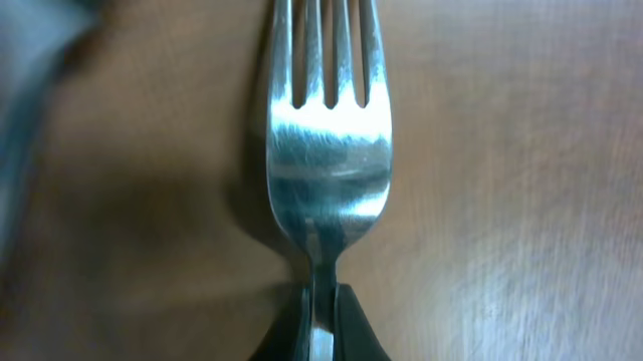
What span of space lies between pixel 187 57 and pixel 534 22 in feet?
0.280

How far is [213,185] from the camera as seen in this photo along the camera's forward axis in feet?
0.288

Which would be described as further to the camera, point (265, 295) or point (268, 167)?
point (265, 295)

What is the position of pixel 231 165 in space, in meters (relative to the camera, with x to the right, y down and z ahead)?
(-0.023, -0.004, 0.086)

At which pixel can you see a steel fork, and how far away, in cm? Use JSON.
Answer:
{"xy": [327, 160], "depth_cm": 7.7}

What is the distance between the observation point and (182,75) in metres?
0.078

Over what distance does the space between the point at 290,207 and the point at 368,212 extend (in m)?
0.019

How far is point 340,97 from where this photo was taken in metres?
0.076

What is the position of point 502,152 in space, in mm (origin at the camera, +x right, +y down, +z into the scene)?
(52, -7, 92)

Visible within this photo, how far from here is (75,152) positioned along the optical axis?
0.082 m

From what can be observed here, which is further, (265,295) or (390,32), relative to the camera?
(265,295)

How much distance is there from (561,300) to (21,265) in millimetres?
172

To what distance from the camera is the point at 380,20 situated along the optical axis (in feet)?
0.253

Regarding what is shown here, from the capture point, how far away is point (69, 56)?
2.91 inches

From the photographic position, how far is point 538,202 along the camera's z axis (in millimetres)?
98

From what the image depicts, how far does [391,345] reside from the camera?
0.373 feet
